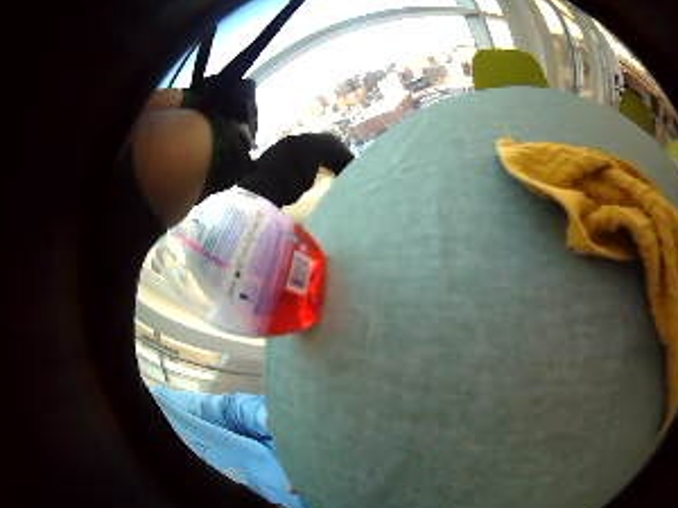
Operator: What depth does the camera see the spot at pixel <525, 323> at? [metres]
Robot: Approx. 0.050 metres
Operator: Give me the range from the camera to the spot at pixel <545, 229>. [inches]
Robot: Approx. 2.2 inches
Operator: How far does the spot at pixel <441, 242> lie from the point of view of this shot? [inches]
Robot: Approx. 4.3 inches
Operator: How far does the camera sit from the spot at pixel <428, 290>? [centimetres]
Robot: Approx. 10.0 centimetres
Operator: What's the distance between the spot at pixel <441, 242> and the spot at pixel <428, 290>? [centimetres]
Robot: Approx. 3.5 centimetres
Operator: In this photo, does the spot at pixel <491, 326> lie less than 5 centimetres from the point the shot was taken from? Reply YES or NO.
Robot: NO
